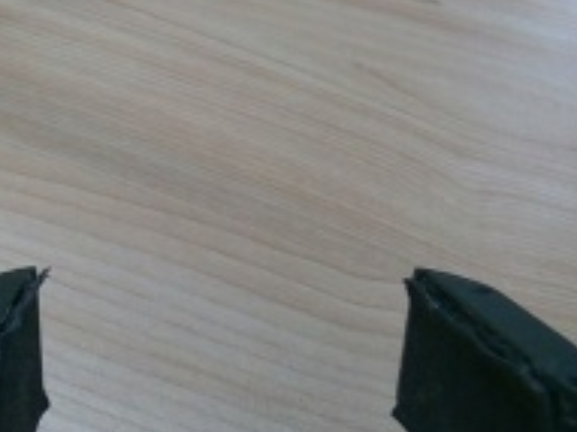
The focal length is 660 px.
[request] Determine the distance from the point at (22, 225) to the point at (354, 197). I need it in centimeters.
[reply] I'd say 10.7 centimeters.
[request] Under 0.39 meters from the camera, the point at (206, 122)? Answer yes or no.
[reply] yes
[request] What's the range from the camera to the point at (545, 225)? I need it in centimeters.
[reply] Roughly 23.4 centimeters.
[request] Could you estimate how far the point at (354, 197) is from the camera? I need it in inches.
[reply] 8.8 inches, roughly.
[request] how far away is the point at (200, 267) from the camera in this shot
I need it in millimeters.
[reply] 195 millimeters or so.
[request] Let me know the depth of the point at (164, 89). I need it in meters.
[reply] The depth is 0.240 meters.
